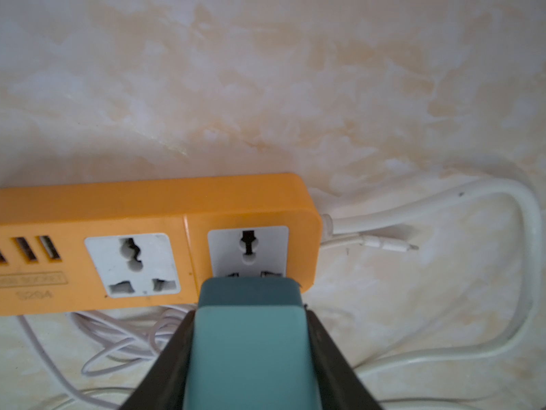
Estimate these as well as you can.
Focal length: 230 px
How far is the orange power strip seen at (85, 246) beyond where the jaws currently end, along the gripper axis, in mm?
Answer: 11 millimetres
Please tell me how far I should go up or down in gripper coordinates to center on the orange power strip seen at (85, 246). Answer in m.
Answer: Up: 0.030 metres
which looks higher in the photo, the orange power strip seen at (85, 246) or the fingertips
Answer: The orange power strip seen at (85, 246)
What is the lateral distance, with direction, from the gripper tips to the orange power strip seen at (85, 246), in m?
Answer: Left: 0.067 metres
